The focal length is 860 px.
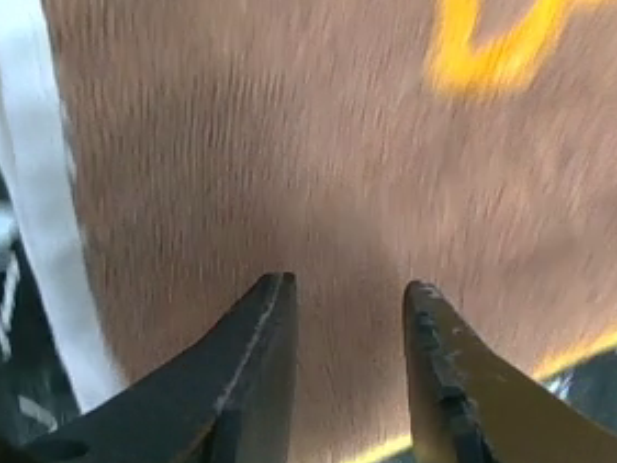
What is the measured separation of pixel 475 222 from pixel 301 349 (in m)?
0.042

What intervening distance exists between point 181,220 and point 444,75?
0.056 meters

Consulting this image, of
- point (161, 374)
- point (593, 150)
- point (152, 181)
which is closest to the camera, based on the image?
point (161, 374)

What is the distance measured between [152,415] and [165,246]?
0.071 metres

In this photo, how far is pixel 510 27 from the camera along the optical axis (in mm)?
162

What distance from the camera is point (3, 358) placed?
163mm

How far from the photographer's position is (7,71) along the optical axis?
0.465 feet

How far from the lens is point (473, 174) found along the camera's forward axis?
0.167 meters

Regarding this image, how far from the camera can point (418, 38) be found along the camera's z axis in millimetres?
158

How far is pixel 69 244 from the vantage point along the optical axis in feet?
0.500

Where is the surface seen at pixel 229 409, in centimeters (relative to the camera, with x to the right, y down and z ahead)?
(-0.8, 1.8, 8.8)

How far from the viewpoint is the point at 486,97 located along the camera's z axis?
164mm

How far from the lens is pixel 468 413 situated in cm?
8.7

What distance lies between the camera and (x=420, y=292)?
0.136 m

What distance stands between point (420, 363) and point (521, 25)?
0.253 ft

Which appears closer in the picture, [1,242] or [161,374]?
[161,374]

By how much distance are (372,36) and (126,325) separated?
0.069 metres

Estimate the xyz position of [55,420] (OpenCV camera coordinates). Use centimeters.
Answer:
(-4.8, 3.6, 16.9)

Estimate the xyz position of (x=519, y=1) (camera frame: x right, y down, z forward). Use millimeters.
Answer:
(41, -44, 161)

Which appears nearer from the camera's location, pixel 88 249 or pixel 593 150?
pixel 88 249

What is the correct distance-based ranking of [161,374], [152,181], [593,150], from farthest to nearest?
[593,150]
[152,181]
[161,374]

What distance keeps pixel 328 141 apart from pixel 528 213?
45 mm
